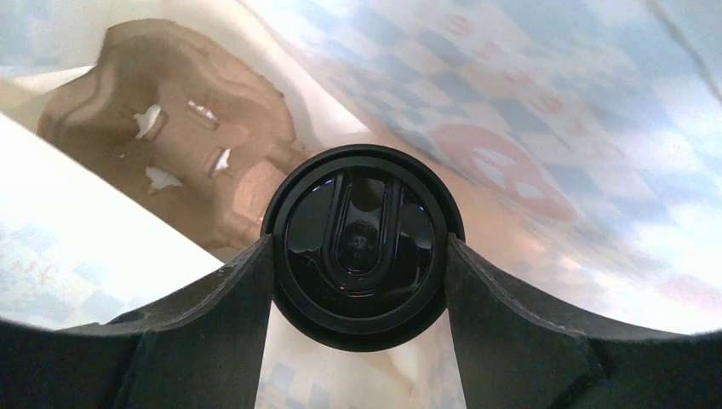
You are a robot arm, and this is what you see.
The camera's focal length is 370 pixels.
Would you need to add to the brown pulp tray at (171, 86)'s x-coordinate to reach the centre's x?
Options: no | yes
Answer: yes
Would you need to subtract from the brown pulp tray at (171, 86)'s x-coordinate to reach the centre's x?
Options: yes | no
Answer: no
